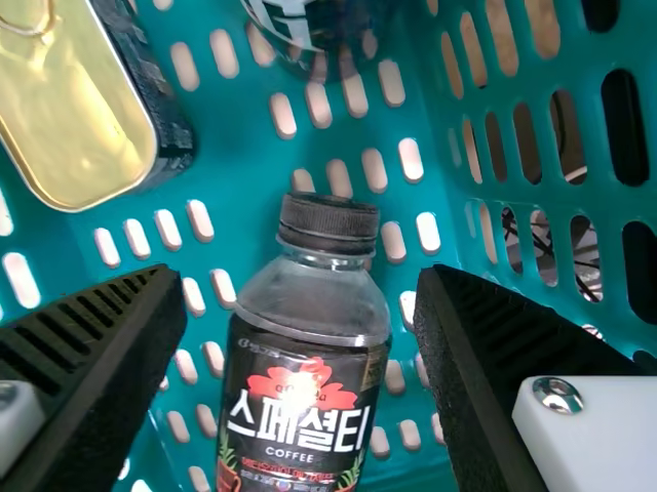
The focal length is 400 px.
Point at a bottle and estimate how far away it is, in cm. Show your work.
Position in the image: (298, 410)
Edge pixels: (228, 339), (387, 355)
Size in the image = √((387 - 228)² + (355 - 339)²) = 160 px
Physical size ≈ 6.0 cm
Depth = focal length × physical size / size in the image = 400 × 6.0 / 160 = 15.0 cm
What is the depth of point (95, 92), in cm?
14.6
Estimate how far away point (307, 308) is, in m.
0.147
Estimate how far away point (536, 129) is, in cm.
11.6
